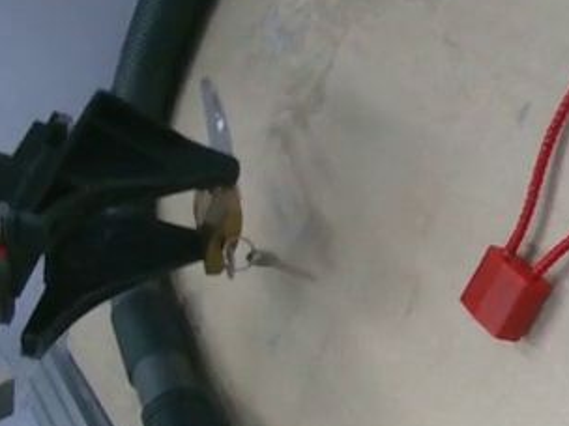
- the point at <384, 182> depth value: 45.5 cm
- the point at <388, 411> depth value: 42.4 cm
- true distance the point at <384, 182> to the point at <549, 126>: 12.3 cm
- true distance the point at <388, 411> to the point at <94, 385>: 41.6 cm
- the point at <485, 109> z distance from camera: 39.6 cm
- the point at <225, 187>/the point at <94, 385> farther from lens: the point at <94, 385>
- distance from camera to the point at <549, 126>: 35.0 cm
